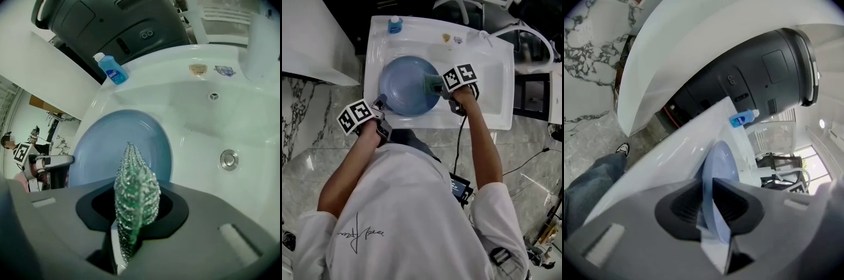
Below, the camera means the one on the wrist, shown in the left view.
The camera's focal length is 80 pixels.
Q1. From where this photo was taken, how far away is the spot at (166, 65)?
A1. around 15 cm

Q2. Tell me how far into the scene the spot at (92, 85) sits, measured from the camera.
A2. around 38 cm

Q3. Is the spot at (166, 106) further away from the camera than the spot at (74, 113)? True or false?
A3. false

